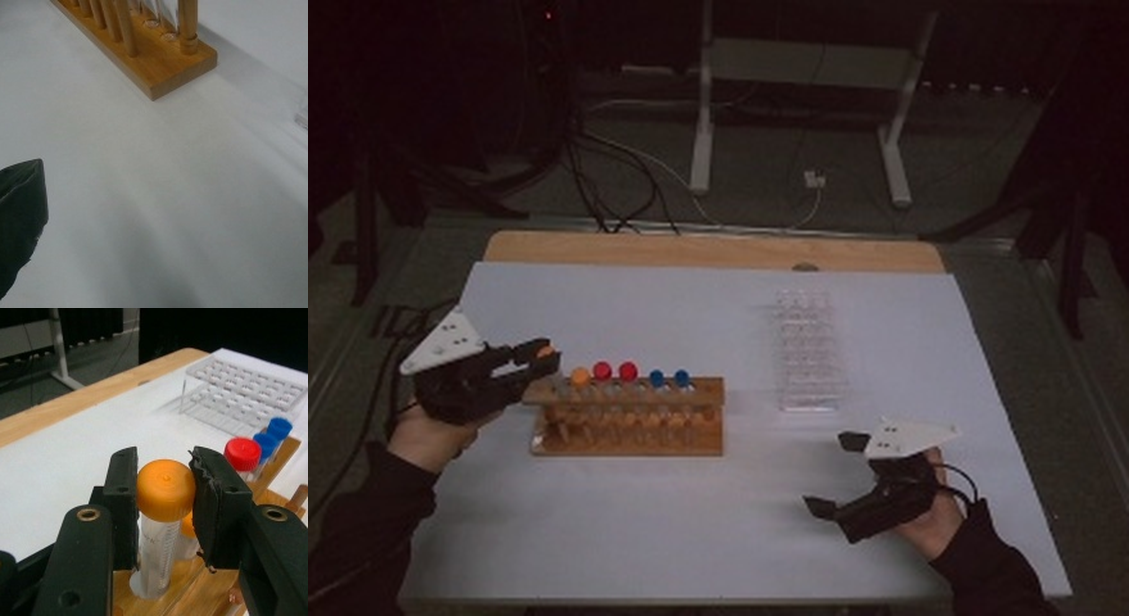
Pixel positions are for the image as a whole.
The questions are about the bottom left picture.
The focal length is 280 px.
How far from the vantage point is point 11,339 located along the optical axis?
1567 millimetres

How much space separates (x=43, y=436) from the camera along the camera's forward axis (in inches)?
15.20

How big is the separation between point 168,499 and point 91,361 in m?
2.339

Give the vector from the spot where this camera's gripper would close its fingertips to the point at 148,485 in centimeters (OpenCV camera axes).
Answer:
(-0.5, 0.0, -2.9)

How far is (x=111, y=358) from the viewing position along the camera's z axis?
7.474 feet

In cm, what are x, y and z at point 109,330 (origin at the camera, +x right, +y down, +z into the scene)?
(-41.9, -123.9, 259.8)

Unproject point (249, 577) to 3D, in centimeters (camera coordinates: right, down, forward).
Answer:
(2.5, 3.0, 7.4)

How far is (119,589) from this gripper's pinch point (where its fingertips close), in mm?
70

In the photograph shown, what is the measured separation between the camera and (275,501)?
0.300 meters

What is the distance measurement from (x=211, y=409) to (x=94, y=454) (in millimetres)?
202

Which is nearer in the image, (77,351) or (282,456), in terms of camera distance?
(282,456)

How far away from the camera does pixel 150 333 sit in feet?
5.080

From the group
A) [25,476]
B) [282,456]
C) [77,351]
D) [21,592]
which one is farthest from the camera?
[77,351]

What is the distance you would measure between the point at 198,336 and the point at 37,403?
1010 millimetres

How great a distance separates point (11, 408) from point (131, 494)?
1.792 metres

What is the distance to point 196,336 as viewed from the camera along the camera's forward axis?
144.3cm

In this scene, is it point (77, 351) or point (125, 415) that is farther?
point (77, 351)

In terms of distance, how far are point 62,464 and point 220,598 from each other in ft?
0.769

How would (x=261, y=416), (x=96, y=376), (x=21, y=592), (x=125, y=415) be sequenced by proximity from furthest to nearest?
(x=96, y=376) → (x=125, y=415) → (x=261, y=416) → (x=21, y=592)

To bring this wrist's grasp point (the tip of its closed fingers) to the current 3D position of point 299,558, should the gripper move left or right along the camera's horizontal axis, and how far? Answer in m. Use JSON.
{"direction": "right", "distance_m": 0.026}

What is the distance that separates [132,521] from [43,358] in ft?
8.042

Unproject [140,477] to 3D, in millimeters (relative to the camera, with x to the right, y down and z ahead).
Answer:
(-4, 5, 89)

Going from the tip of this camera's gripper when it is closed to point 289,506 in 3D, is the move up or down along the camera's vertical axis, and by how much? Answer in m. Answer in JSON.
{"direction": "down", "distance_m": 0.031}

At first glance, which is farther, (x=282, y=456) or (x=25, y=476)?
(x=25, y=476)

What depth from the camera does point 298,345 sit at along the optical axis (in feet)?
3.428

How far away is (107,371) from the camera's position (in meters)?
2.089

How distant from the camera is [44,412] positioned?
47.2cm
